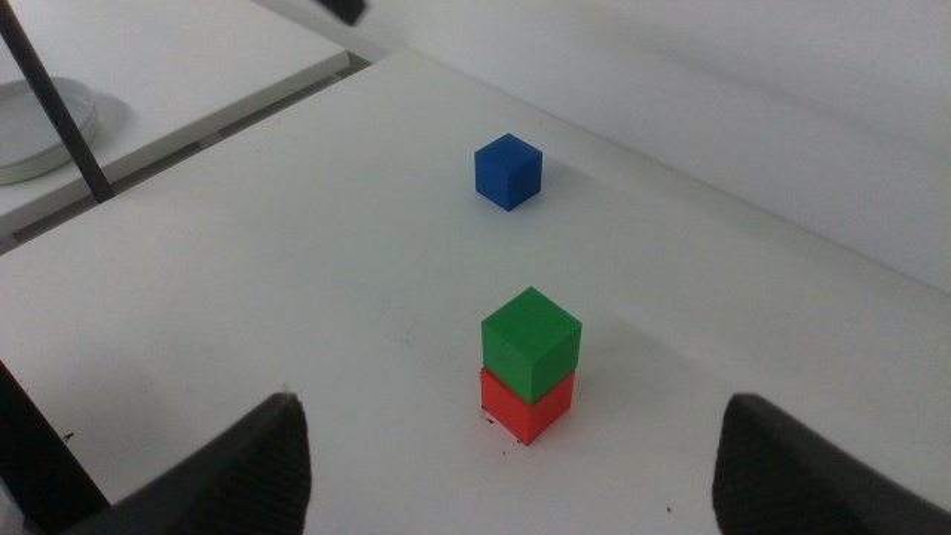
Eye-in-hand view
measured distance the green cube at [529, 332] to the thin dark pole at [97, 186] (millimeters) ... 502
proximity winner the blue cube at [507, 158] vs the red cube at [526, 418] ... red cube
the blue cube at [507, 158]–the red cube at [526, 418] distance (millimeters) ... 279
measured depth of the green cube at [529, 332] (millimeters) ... 453
